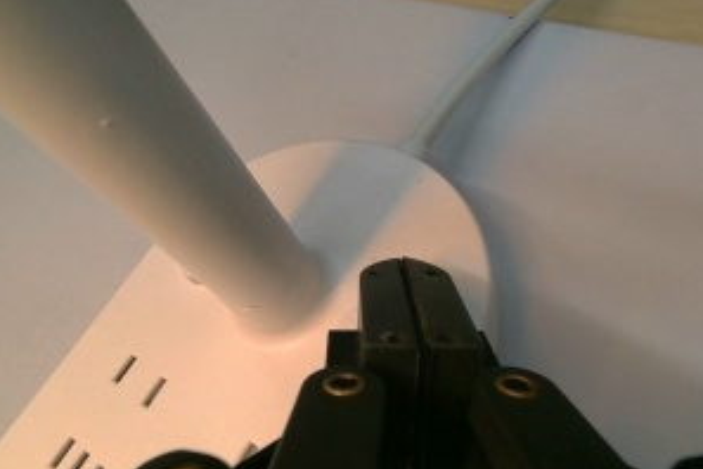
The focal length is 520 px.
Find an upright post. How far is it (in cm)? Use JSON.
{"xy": [117, 133], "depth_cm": 6.9}
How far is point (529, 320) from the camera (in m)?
0.137
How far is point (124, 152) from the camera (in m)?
0.071
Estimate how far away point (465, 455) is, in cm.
7.3
